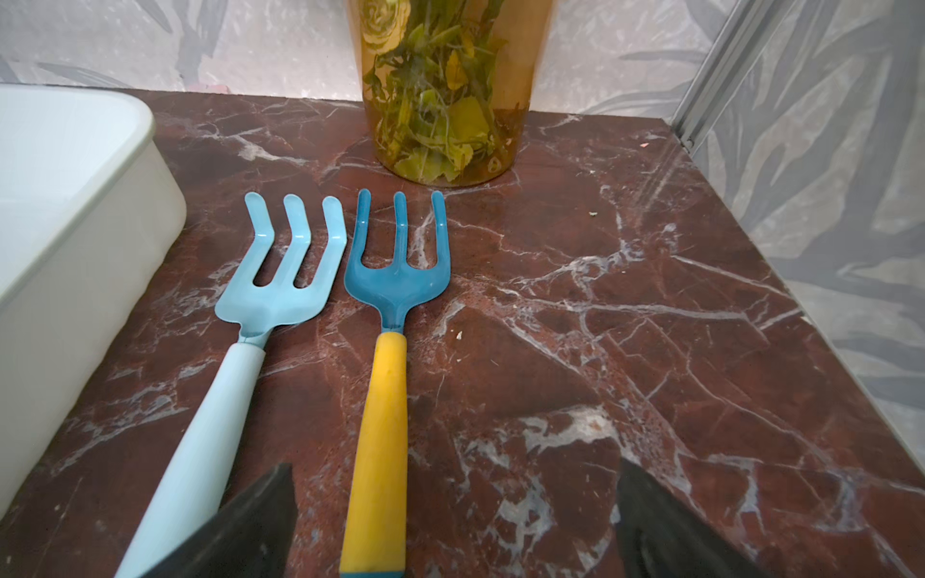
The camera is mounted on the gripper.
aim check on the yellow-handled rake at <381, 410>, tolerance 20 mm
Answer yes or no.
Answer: No.
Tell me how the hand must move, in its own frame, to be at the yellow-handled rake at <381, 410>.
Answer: 35 mm to the left, 30 mm down, 54 mm forward.
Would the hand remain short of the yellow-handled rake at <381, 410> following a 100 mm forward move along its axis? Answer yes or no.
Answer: No.
